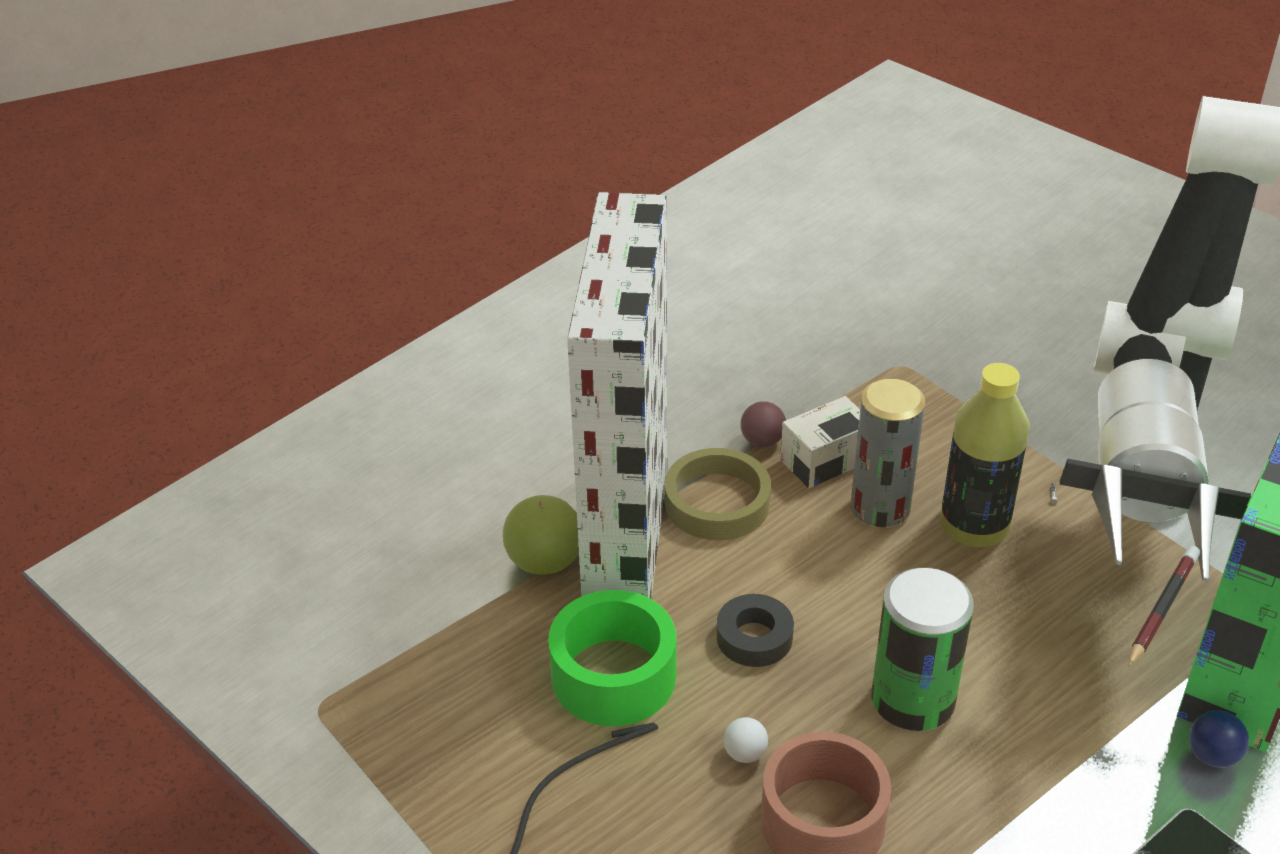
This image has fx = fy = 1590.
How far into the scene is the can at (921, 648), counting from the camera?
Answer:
1.17 meters.
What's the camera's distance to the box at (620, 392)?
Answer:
1.16 meters.
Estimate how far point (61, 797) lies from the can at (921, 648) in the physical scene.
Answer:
1.25 meters.
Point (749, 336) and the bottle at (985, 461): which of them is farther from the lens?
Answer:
Point (749, 336).
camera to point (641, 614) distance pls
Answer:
1.28 meters.
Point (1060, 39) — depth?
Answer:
3.39 meters.
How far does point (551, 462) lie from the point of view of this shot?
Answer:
1.48 meters.
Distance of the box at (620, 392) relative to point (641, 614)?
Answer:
0.21 meters.
